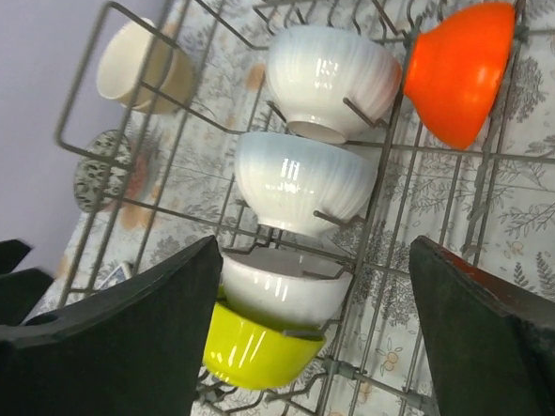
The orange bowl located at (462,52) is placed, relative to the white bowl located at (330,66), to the right in this shot.
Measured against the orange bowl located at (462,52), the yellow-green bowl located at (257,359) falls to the left in the image.
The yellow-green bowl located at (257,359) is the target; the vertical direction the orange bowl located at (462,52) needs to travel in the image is down.
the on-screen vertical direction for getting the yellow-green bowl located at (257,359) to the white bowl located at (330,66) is up
